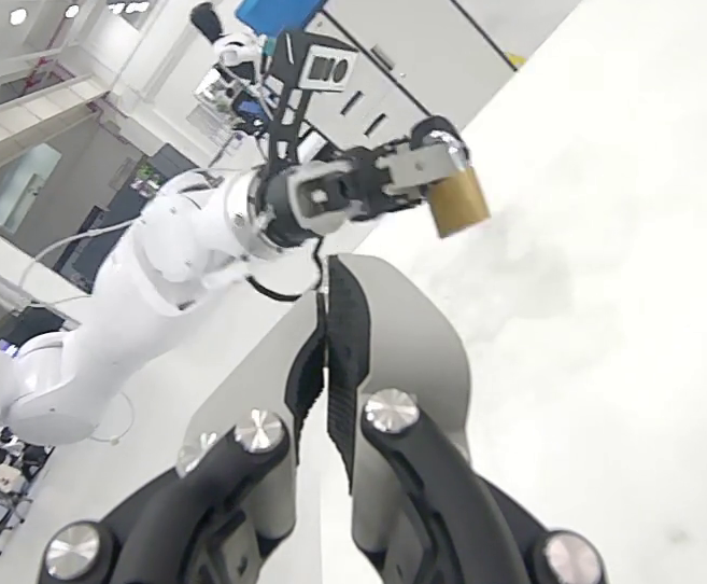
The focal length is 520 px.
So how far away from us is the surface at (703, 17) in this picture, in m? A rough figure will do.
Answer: 0.39
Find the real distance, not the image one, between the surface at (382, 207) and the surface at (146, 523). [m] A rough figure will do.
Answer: 0.30
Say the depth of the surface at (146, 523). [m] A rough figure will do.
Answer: 0.07
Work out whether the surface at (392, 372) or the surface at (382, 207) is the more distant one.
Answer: surface at (382, 207)
